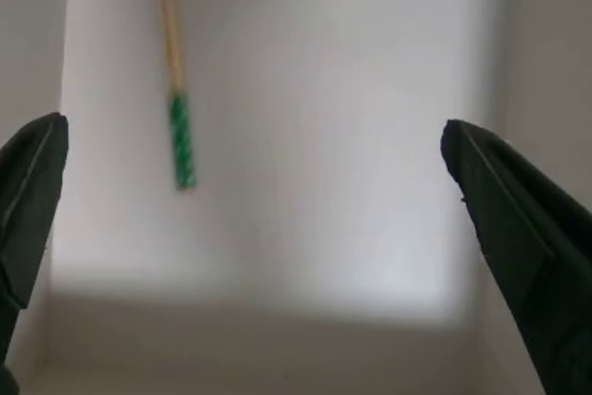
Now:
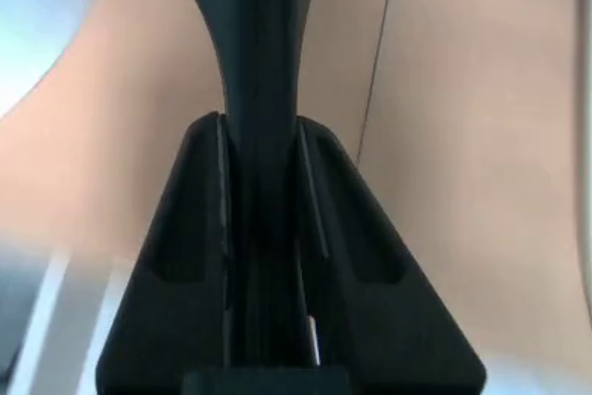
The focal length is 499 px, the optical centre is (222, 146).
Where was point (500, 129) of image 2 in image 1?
out of view
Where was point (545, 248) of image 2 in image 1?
out of view
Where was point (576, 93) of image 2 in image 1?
out of view
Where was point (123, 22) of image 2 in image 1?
out of view
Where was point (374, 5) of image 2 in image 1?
out of view
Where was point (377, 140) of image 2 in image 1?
out of view
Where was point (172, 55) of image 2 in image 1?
out of view
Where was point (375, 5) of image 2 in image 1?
out of view
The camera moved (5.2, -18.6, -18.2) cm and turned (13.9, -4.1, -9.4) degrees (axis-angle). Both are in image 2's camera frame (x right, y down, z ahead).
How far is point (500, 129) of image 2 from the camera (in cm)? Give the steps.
Same point in image 1: out of view, so can't triangulate
Depth ≈ 18.1 cm
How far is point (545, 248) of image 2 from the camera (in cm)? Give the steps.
Same point in image 1: out of view, so can't triangulate
Depth ≈ 16.9 cm
